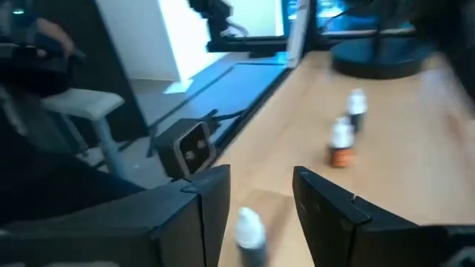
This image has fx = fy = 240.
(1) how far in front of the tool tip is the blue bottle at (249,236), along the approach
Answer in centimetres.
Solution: about 2.1cm
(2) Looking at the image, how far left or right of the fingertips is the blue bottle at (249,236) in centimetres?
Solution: left 0.6cm
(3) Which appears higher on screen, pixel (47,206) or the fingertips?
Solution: the fingertips
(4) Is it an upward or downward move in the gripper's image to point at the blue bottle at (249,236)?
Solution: down
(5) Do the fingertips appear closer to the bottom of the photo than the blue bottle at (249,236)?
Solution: no
